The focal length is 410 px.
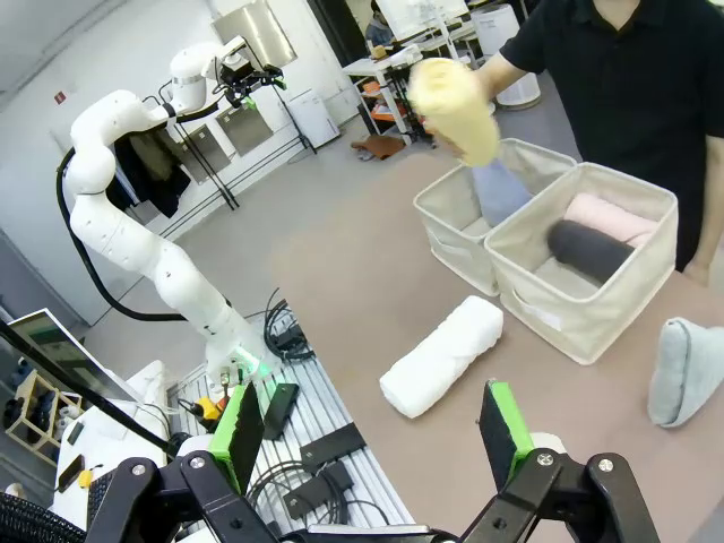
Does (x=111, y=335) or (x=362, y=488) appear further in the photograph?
(x=111, y=335)

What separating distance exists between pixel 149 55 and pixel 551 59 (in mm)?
3803

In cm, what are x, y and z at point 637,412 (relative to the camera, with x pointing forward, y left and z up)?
(46.5, -37.5, -18.4)

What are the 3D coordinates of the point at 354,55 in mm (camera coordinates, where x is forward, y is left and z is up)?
(3736, 131, 2266)

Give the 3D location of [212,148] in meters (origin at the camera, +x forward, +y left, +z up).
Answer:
(3.842, 1.583, 1.339)

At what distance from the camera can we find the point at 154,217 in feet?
12.567

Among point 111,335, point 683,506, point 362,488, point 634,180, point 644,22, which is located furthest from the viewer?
point 111,335

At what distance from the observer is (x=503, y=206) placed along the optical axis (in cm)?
78.2

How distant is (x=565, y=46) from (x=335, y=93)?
386.4cm

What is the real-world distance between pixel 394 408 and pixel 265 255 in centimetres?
249.0

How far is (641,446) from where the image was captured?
16.92 inches

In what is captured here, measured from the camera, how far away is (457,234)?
68.9 cm

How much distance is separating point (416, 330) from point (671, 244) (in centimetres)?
48.0

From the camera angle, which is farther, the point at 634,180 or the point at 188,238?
the point at 188,238

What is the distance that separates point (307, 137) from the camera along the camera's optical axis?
4.065m

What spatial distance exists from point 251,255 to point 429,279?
246.8cm

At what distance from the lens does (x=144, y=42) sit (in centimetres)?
299.7

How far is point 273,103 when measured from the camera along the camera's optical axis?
3910mm

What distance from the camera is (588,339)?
0.524 metres

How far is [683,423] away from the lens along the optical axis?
1.363 ft

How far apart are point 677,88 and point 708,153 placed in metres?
0.154

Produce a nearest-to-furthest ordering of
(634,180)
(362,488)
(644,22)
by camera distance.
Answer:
1. (644,22)
2. (634,180)
3. (362,488)

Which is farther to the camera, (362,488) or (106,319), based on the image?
(106,319)
